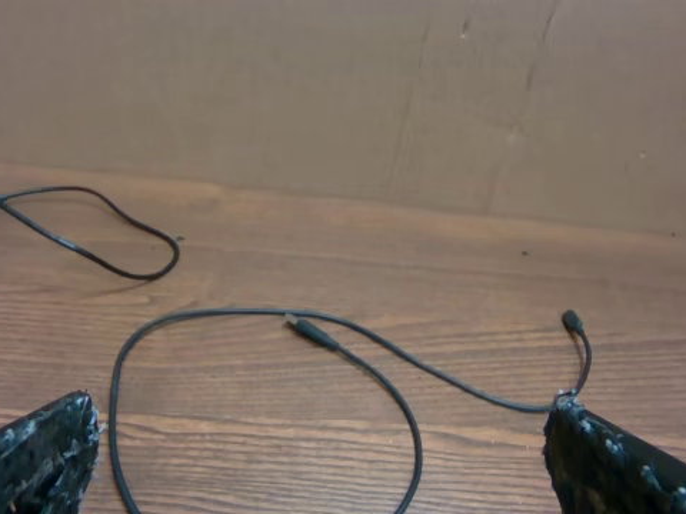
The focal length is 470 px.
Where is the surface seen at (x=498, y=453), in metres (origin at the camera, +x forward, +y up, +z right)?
(0.305, -0.129, 0.101)

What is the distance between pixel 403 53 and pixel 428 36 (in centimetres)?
3.3

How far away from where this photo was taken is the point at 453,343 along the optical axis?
1.305 feet

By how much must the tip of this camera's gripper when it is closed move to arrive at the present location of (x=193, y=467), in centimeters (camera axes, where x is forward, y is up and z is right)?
(16.4, -8.6, -8.1)

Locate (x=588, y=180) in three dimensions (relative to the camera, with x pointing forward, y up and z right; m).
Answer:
(0.658, 0.107, 0.343)

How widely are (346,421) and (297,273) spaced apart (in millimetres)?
178

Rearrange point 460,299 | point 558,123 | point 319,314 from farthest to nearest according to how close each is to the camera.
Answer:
point 558,123 > point 460,299 > point 319,314

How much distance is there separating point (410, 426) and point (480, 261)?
271 millimetres

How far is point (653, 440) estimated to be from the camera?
0.339m

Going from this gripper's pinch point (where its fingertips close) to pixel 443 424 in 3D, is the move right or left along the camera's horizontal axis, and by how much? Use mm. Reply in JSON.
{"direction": "right", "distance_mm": 72}

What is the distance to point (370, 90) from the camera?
569mm

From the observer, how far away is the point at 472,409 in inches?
13.20

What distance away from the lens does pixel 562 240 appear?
2.053 ft

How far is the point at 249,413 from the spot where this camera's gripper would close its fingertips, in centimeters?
22.1

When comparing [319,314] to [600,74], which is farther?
[600,74]

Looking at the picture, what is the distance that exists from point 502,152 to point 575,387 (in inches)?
13.78

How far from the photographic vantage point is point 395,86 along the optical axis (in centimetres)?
57.0

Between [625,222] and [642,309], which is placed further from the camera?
[625,222]

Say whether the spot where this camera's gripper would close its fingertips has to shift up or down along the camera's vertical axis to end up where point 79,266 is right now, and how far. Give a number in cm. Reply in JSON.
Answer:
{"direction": "up", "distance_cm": 2.6}

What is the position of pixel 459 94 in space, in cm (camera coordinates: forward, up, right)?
(58.3, 20.3, 14.5)

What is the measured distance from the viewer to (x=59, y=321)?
338 mm

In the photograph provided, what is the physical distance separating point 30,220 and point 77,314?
6.41 inches

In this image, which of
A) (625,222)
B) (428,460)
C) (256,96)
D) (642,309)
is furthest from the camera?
(625,222)

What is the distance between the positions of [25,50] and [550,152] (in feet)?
2.155

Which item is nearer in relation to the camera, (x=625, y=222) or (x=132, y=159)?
(x=132, y=159)

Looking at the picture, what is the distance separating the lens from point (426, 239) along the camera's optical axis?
56.3 cm

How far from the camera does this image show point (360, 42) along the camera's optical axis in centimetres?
54.2
